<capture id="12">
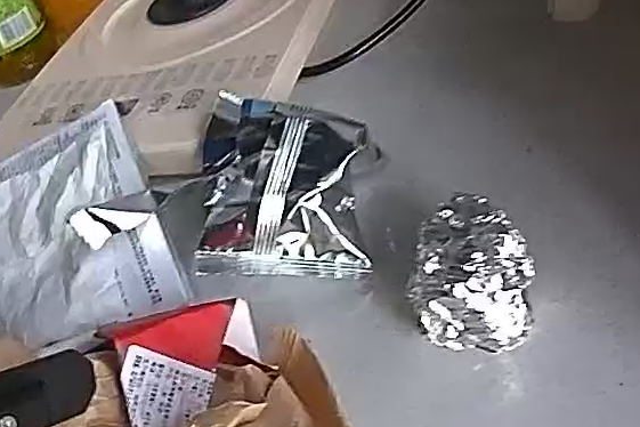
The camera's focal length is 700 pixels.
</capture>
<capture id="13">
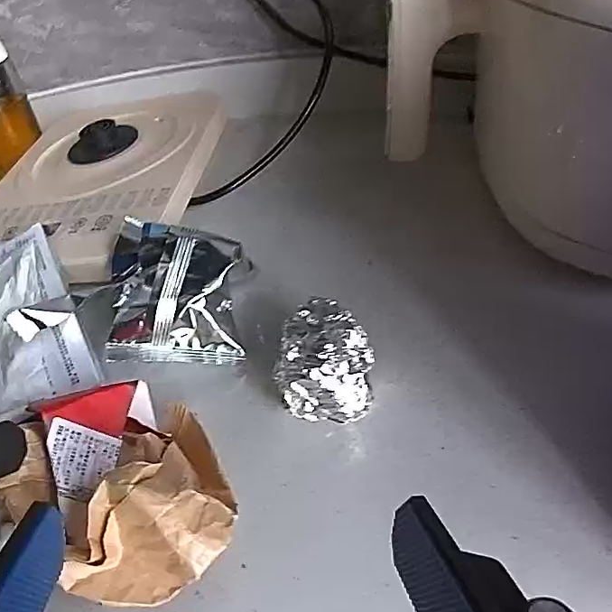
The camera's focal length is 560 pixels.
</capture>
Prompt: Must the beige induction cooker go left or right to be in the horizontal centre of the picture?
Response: Right

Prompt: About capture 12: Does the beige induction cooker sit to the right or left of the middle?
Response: Left

